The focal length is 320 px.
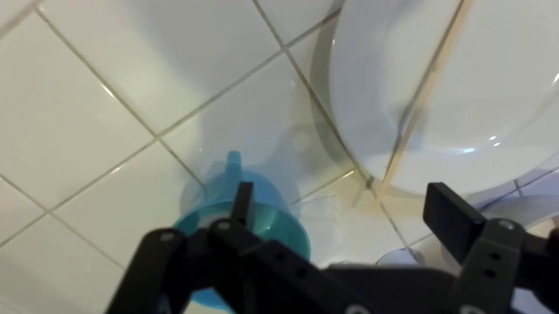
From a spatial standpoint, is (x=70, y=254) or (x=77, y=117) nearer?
(x=77, y=117)

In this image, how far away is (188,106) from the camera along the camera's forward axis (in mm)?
228

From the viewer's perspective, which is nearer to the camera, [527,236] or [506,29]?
[527,236]

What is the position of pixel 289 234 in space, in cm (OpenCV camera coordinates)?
(0.7, 5.8, 24.1)

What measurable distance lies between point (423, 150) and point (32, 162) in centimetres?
29.4

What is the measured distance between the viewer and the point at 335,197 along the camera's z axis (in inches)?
10.96

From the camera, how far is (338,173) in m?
0.27

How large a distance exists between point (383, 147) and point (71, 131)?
0.23m

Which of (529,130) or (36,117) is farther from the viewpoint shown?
(529,130)

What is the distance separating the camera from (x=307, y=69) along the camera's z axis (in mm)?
225

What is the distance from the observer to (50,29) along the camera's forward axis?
0.651 ft

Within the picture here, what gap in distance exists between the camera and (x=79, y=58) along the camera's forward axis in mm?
207

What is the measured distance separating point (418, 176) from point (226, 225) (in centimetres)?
18.5

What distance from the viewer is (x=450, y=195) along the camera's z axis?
140 millimetres

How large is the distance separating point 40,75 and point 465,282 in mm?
256

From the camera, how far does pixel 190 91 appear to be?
8.81 inches

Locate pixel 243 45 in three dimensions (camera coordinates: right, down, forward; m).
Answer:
(-0.025, -0.075, 0.213)

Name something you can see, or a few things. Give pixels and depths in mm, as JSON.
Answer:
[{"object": "stirrer", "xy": [420, 102], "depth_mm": 236}]
